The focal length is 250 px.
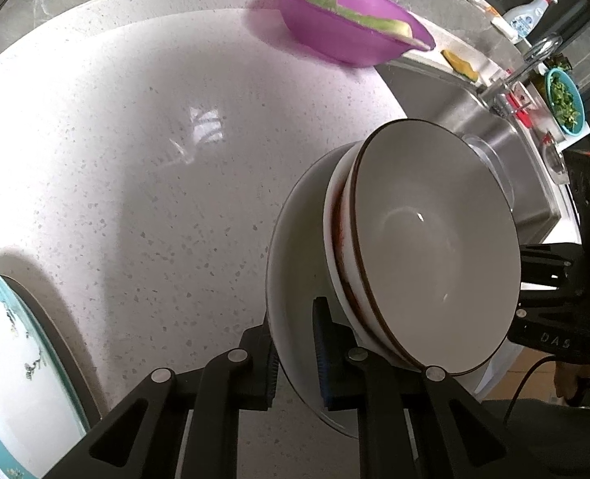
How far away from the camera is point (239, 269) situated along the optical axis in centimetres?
16.4

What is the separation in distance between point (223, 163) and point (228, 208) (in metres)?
0.034

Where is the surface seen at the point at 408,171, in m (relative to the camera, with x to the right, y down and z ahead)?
(0.066, -0.040, 0.136)

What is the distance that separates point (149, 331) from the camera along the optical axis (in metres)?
0.140

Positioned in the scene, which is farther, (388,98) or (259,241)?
(388,98)

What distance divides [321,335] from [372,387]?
3.0 cm

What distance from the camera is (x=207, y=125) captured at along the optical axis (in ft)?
0.568

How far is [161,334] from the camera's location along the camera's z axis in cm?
14.2

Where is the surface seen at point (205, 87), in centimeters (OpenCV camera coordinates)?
(-7.5, -12.8, 17.9)

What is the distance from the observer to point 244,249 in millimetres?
167

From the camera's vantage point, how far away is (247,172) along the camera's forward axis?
175mm

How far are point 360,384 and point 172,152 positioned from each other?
0.589 feet

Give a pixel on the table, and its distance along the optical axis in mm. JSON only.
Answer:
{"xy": [142, 164], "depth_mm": 155}

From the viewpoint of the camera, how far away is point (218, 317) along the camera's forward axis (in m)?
0.155

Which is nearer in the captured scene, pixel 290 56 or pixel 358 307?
pixel 358 307

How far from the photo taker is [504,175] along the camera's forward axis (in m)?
0.710

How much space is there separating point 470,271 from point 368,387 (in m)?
0.122

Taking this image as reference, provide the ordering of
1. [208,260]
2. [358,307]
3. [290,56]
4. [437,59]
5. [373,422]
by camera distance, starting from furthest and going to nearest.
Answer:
1. [437,59]
2. [290,56]
3. [208,260]
4. [358,307]
5. [373,422]
